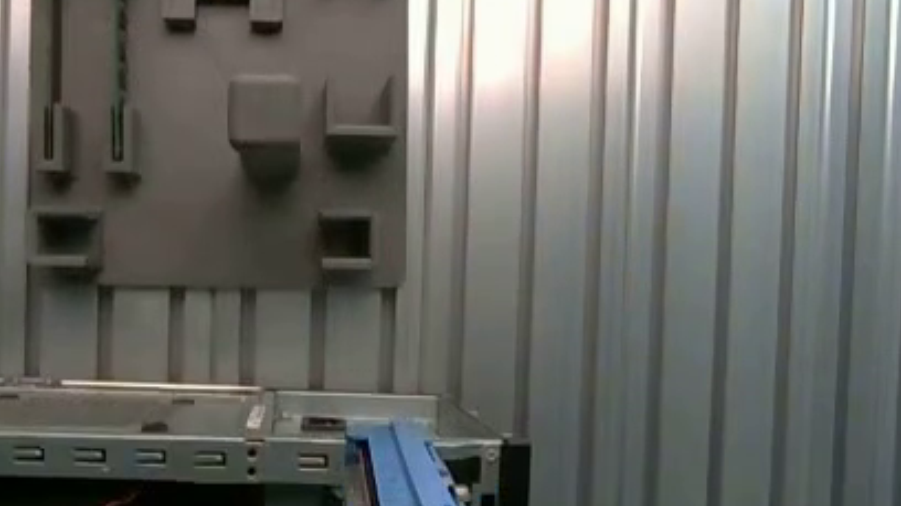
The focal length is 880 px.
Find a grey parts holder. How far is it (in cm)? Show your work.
Pixel: (221, 32)
Endpoints: (31, 87), (404, 92)
Size in pixels = √((404 − 31)² + (92 − 87)²) = 373 px
Actual size ≈ 20.2 cm
Distance = focal length × actual size / size in pixels = 880 × 20.2 / 373 = 47.7 cm
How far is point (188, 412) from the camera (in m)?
0.383
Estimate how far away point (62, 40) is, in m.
0.475
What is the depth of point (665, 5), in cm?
51.3
